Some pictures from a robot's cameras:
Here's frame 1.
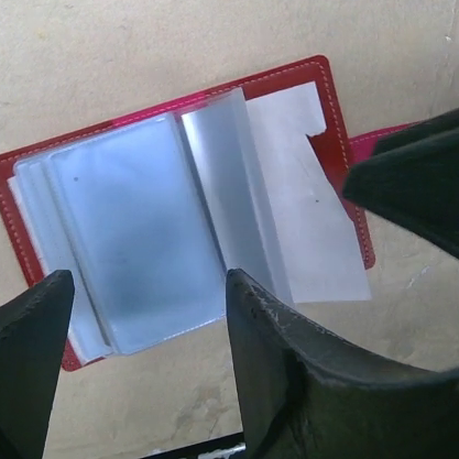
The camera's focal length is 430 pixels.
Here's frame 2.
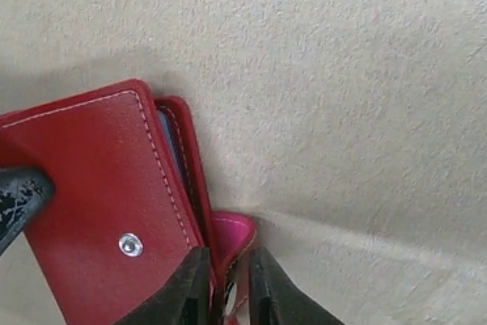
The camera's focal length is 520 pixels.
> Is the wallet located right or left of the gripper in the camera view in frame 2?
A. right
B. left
B
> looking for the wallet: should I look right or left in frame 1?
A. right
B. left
B
